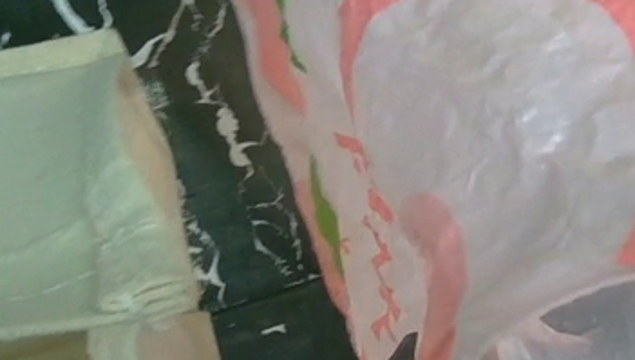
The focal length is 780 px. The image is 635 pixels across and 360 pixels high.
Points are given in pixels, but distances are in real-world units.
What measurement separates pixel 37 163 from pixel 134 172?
70 millimetres

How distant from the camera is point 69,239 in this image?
158mm

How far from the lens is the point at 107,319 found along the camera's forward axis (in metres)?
0.118

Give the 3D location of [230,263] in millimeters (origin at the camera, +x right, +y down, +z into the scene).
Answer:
(-41, 41, 393)

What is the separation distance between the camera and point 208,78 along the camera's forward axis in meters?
0.361

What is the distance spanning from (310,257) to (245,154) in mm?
65

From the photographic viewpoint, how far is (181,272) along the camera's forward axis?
121mm

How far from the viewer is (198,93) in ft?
1.187

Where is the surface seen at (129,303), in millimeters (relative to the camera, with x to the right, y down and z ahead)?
(-26, 18, 117)

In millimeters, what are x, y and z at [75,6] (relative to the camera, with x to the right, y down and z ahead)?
(-94, -68, 338)

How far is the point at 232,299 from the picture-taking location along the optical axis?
0.400 m

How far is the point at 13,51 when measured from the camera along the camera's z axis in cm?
33.3

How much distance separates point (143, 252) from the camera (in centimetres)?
12.7

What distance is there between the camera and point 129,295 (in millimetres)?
117
